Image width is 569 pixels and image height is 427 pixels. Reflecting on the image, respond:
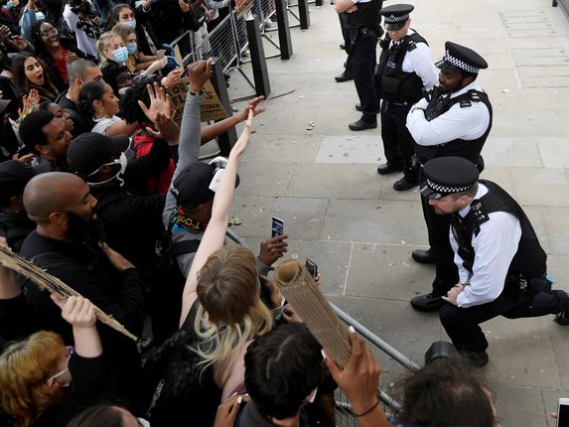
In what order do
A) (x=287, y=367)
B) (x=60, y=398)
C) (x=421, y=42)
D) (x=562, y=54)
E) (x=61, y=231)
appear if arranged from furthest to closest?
1. (x=562, y=54)
2. (x=421, y=42)
3. (x=61, y=231)
4. (x=60, y=398)
5. (x=287, y=367)

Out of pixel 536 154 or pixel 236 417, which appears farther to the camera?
pixel 536 154

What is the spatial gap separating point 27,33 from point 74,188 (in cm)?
565

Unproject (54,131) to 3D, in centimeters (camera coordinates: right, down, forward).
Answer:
(-163, -58, 383)

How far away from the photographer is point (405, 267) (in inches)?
189

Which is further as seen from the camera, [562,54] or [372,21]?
[562,54]

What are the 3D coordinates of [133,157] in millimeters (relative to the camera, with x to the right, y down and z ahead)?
(-1114, -414, 3972)

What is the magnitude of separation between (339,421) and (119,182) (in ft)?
6.55

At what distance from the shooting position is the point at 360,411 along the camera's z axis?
167 cm

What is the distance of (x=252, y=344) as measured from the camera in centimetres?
193

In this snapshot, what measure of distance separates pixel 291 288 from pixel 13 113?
4.99 meters

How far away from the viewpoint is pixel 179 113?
5089mm

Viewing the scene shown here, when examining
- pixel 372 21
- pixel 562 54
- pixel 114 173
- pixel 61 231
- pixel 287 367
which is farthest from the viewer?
pixel 562 54

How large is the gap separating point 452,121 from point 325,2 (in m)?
9.87

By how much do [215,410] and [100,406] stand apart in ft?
1.72

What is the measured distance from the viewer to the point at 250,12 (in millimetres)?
9867

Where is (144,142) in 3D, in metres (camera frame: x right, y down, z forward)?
(-1.05, -0.53, 4.02)

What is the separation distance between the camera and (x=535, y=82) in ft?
25.6

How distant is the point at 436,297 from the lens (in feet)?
14.0

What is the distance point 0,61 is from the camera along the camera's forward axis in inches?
228

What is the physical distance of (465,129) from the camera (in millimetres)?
4077

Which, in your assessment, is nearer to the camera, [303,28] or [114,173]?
[114,173]

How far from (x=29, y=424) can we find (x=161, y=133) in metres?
2.19
